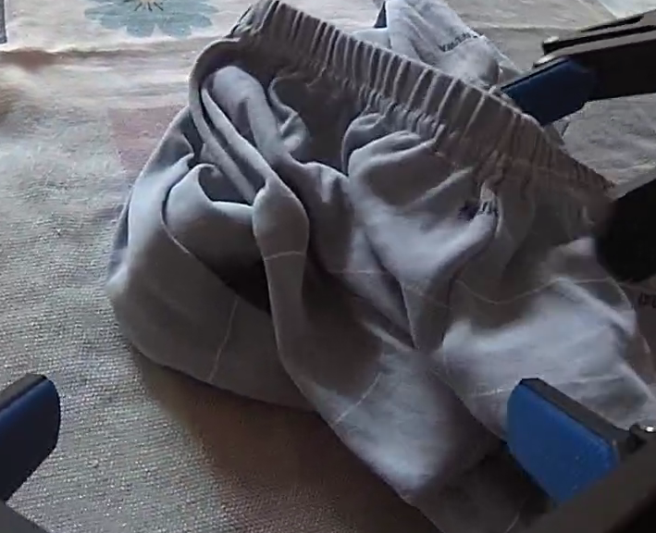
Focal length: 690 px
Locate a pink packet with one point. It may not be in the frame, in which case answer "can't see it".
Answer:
can't see it
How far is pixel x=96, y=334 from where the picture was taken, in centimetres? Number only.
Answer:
21.7
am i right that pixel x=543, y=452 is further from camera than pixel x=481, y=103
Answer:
No
